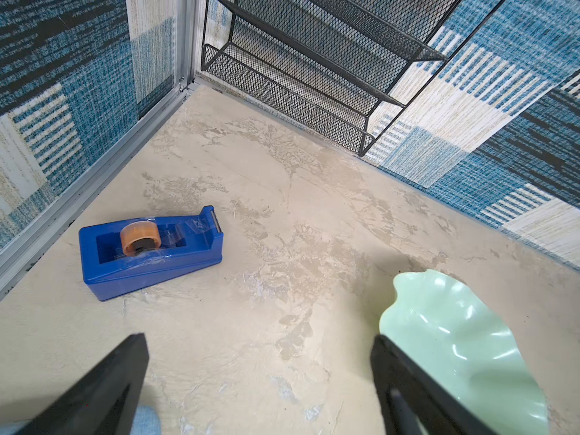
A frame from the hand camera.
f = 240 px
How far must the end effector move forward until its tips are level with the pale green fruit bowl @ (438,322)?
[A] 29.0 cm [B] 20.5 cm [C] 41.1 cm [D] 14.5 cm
B
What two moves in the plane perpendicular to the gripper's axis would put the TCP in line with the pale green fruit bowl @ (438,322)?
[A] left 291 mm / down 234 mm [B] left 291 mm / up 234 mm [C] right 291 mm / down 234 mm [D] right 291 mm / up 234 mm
C
